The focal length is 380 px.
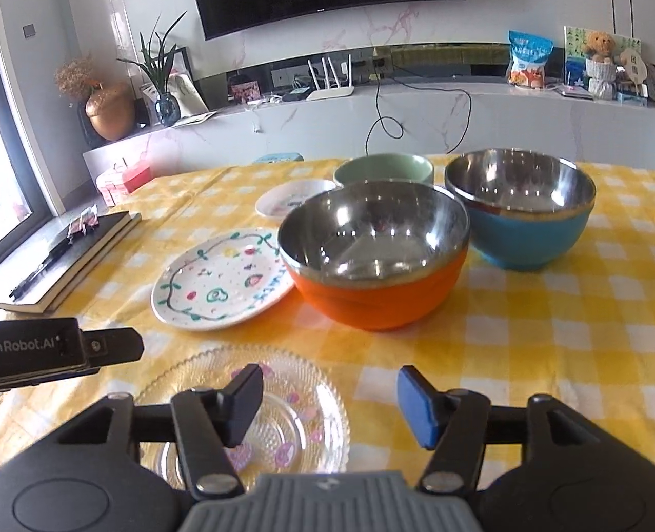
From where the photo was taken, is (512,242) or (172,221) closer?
(512,242)

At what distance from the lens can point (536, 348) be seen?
233mm

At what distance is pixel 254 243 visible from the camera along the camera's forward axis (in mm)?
401

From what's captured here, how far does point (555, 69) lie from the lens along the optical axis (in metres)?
1.374

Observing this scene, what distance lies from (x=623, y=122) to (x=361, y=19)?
4.118 feet

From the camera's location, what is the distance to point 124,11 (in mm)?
1706

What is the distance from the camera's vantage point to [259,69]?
6.004 feet

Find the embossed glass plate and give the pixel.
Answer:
(285, 372)

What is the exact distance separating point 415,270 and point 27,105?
276.3 centimetres

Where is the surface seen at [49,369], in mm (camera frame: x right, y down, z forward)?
(-110, 40, 119)

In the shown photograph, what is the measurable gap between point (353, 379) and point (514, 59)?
1.736 m

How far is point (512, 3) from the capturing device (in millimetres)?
1258

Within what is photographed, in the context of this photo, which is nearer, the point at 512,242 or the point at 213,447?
the point at 213,447

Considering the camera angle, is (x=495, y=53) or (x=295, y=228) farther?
(x=495, y=53)

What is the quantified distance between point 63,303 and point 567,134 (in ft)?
5.614

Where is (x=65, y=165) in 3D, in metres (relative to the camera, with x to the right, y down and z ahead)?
(-1.817, -0.713, 2.156)

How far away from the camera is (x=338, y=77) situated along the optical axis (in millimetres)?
1668

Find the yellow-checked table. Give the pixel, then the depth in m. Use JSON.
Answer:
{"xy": [593, 346], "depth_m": 0.221}

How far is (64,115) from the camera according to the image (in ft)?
6.665
